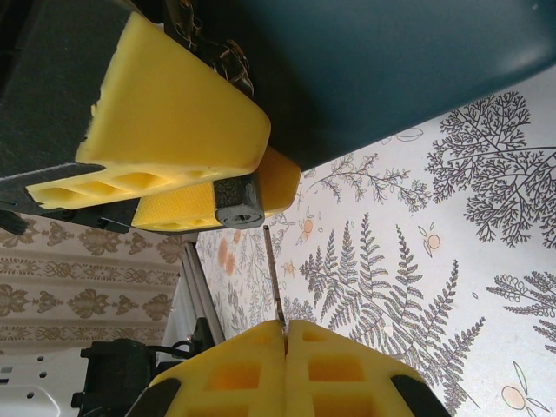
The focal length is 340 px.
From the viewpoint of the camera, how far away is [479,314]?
150 mm

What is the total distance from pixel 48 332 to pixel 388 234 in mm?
714

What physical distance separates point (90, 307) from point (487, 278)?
0.715 meters

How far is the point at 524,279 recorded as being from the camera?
136 millimetres

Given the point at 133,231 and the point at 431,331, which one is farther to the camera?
the point at 133,231

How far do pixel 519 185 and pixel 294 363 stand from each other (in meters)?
0.132

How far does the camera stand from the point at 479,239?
0.156 meters

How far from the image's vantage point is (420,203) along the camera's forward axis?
0.620ft

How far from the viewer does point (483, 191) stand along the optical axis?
0.158 meters

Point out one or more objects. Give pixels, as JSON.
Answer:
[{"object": "key", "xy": [274, 278]}]

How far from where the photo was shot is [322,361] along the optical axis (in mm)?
70

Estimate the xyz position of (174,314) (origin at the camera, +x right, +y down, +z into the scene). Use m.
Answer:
(-0.216, 0.215, 0.687)

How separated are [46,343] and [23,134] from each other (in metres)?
0.770

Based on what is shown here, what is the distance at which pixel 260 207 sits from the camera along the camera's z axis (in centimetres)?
9.7

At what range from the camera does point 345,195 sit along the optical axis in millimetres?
251

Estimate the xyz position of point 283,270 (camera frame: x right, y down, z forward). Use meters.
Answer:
(0.003, 0.058, 0.314)

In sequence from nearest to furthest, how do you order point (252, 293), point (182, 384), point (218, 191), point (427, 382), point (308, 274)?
point (182, 384) → point (218, 191) → point (427, 382) → point (308, 274) → point (252, 293)

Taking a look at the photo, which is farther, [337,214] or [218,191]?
[337,214]
